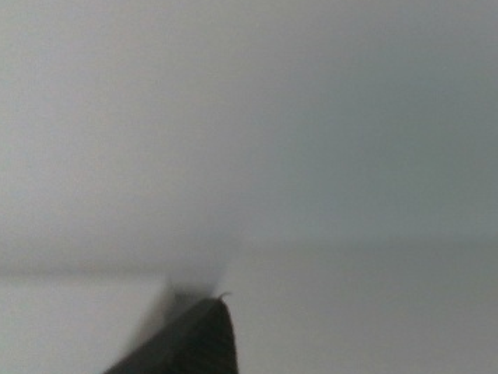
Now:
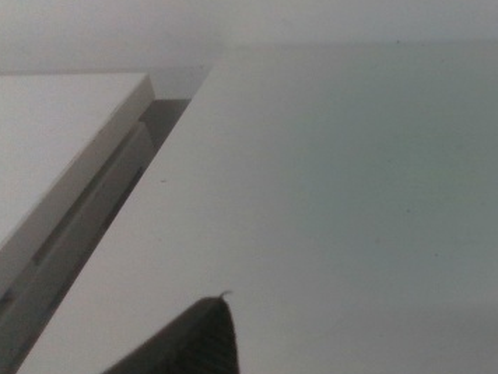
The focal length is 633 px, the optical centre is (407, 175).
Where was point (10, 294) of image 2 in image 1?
out of view
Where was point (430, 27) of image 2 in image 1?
[422, 226]
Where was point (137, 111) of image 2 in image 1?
[166, 312]
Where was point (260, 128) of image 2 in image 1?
[277, 339]
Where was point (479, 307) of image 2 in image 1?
out of view
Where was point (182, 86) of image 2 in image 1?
[203, 276]
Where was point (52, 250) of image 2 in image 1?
out of view
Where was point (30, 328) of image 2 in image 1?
out of view
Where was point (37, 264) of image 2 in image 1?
out of view
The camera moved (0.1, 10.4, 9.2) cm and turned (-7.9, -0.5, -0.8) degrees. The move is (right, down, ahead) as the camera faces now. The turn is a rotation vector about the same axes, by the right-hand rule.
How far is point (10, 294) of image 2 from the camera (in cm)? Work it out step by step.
In image 1: out of view, so can't triangulate
Depth by eye ≈ 37.4 cm
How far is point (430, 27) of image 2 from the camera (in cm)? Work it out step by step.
In image 1: (422, 226)
Lens distortion: small
Without the rotation = (422, 226) rotated by (7.9, 0.5, 0.8) degrees = (427, 139)
Shift in y = 139 − 27 = 112 px
Pixels from centre = 139 − 175 = -36 px
Depth = (focal length × move down − pixels from centre × move ahead) / shift = (633 × 10.4 − (-36) × 9.2) / 112 = (6583.2 − (-331.2)) / 112 = 6914.4 / 112 = 61.7 cm
